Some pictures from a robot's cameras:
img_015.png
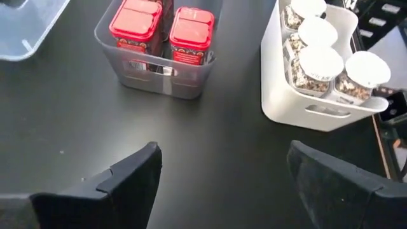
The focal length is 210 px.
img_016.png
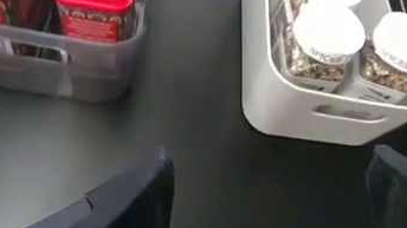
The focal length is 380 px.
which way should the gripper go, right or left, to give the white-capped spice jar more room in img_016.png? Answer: left
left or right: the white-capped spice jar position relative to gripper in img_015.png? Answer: right
